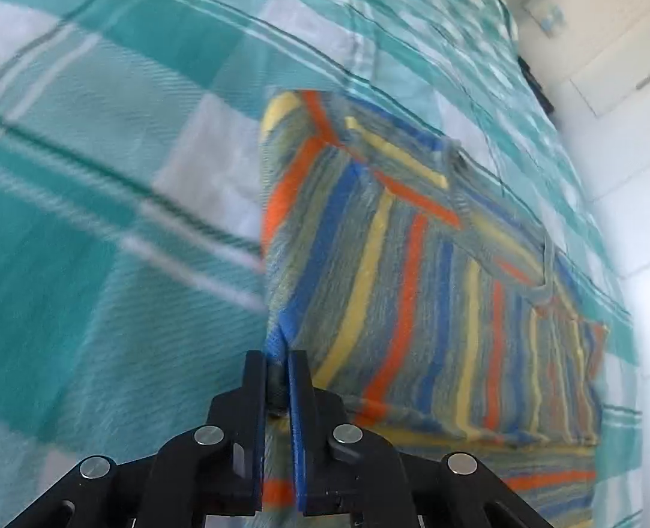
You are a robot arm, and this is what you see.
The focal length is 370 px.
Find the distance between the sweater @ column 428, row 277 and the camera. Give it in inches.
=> 7.5 in
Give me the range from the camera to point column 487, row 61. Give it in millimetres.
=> 723 mm
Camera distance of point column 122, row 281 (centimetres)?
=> 10.6 cm
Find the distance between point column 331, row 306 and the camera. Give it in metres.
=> 0.146 m
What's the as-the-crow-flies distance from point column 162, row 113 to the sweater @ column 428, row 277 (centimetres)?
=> 15.3 cm
